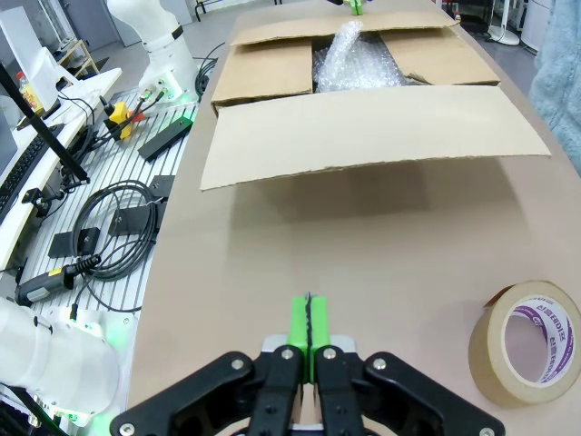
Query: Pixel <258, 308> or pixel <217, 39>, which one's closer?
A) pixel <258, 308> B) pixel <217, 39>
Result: A
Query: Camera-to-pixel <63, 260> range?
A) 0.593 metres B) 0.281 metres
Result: A
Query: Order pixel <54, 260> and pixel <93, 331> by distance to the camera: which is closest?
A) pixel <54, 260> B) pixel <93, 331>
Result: B
